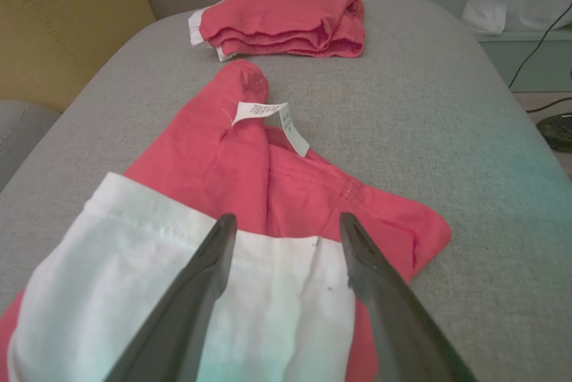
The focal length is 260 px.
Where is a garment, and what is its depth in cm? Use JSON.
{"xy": [248, 27], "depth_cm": 24.1}
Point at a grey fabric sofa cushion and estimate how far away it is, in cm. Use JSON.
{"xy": [408, 114], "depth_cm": 19.9}
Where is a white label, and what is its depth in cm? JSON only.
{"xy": [250, 110], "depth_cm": 15.7}
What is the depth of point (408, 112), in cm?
20.1
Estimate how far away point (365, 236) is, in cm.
8.8
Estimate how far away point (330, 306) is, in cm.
10.9
